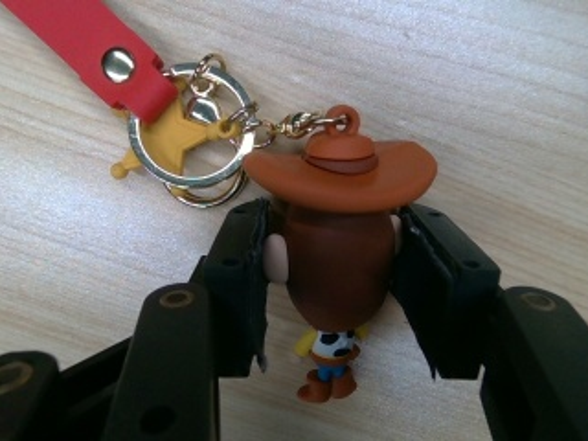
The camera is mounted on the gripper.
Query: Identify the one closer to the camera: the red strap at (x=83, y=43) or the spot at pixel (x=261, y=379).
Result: the red strap at (x=83, y=43)
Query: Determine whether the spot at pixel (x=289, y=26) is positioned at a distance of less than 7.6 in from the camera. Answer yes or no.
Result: yes
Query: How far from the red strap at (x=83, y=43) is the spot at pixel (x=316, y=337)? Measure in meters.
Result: roughly 0.086 m
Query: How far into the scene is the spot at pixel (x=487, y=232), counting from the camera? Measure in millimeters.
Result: roughly 108 mm
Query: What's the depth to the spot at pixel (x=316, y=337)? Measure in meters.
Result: roughly 0.092 m
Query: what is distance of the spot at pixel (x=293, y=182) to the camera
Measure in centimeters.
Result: roughly 7.3 cm
